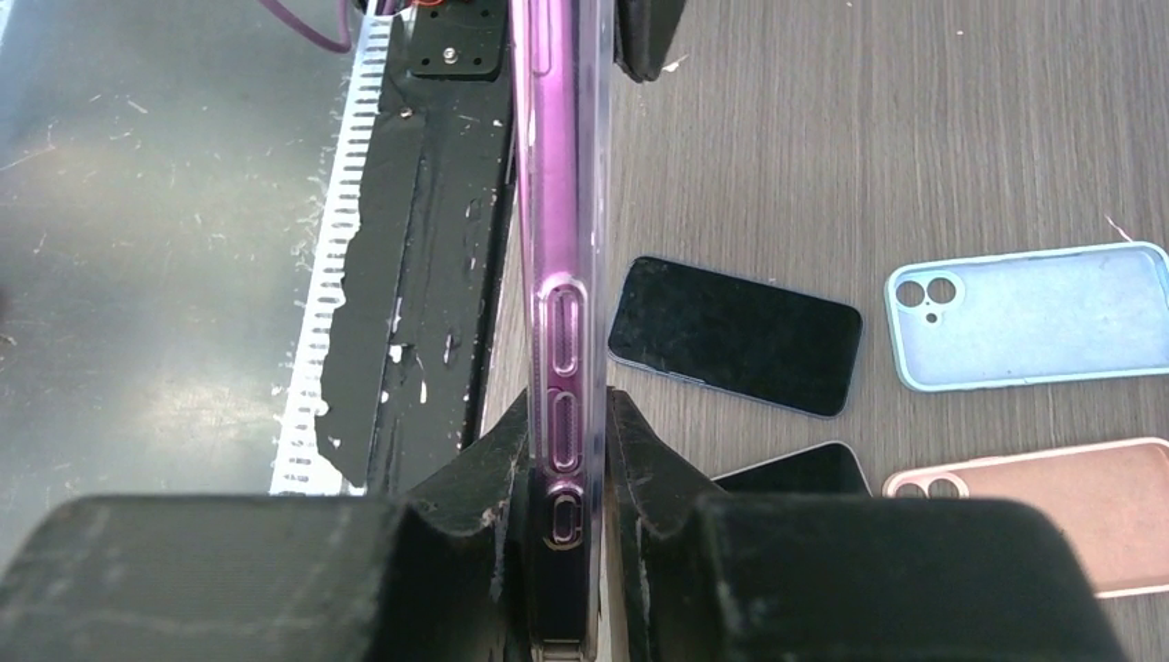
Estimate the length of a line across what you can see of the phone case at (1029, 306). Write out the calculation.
True size ≈ 7.7 cm
Opposite edges: (1025, 253), (1035, 382)
Size in the image = √((1035 − 1025)² + (382 − 253)²) = 129 px
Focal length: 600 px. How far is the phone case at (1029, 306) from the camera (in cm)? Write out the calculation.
Distance = focal length × true size / size in the image = 600 × 7.7 / 129 = 35.8 cm
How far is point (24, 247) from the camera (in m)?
0.46
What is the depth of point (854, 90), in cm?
39.1
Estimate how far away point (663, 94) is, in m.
0.41
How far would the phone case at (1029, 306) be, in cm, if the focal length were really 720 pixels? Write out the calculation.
Distance = focal length × true size / size in the image = 720 × 7.7 / 129 = 43.0 cm
